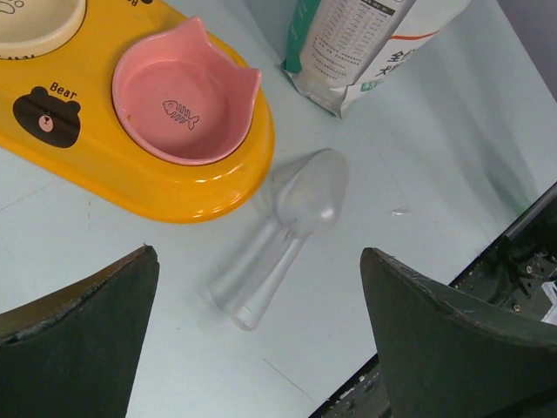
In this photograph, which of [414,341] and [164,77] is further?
[164,77]

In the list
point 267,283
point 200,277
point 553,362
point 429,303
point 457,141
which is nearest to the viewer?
point 553,362

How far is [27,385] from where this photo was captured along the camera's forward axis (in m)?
0.07

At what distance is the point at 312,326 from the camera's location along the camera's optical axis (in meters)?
0.39

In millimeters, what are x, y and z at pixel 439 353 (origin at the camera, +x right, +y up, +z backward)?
(36, -32, -85)

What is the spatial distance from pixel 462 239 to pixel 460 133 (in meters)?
0.16

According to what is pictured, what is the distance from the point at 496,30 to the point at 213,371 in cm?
71.4

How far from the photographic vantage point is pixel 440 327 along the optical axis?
0.08m

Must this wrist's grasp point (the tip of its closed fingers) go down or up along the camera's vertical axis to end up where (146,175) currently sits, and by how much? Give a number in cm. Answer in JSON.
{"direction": "up", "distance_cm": 4.7}

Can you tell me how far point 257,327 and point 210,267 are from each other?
0.243 feet

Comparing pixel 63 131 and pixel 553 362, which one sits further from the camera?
pixel 63 131

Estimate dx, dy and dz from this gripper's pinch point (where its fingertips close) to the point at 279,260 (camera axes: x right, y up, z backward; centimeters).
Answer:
(1.0, -3.5, -23.8)

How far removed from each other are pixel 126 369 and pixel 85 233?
237 mm

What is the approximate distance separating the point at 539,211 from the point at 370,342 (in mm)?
371

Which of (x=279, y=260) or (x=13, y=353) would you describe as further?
(x=279, y=260)

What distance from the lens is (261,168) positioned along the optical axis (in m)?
0.39

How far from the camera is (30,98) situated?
284 millimetres

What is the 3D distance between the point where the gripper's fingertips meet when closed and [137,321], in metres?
0.05

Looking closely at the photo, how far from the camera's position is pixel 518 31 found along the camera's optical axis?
0.72m

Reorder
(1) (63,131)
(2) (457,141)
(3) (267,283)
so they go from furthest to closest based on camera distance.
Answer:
(2) (457,141), (3) (267,283), (1) (63,131)

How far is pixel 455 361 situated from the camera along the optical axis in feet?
0.26

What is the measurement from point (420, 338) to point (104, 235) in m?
0.30

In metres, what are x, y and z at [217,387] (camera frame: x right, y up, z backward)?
(-0.056, -0.161, -0.334)

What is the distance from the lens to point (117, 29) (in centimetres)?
32.5

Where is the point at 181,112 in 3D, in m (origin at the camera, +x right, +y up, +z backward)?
(-0.095, 0.094, -0.361)

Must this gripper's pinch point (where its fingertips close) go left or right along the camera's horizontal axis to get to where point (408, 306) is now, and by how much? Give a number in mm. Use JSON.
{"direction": "right", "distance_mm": 44}

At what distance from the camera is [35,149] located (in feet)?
1.00
